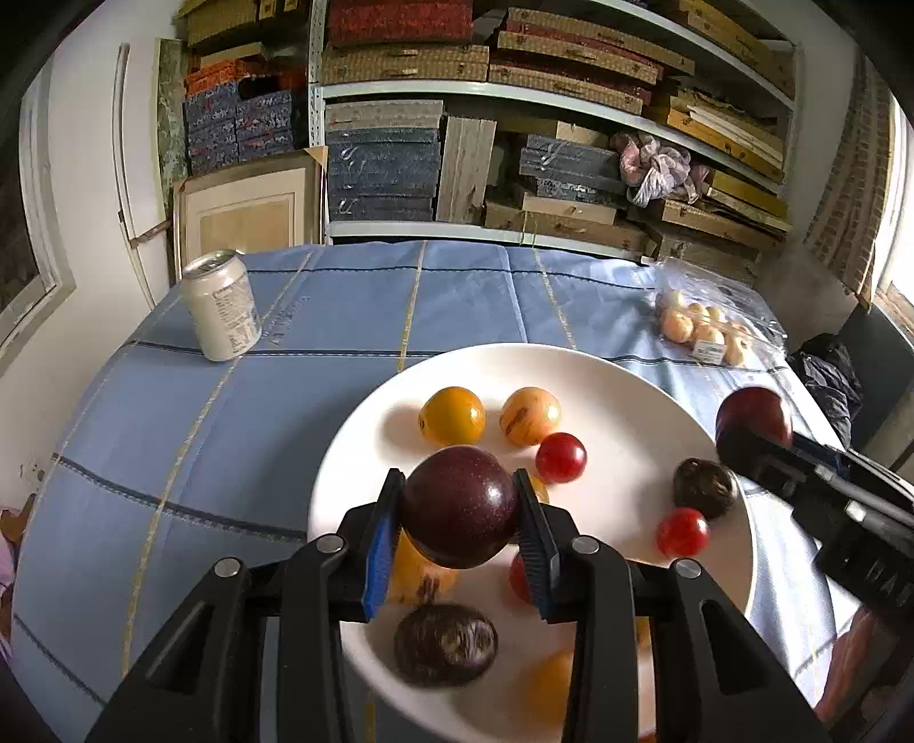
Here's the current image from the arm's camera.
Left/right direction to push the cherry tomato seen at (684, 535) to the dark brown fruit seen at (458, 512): left.
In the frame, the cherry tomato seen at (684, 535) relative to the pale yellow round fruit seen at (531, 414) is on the right.
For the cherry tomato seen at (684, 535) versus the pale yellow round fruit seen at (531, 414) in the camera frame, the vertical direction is down.
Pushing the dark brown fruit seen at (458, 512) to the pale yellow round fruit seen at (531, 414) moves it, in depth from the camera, farther
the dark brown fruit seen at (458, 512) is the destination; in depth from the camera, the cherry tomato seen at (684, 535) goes closer
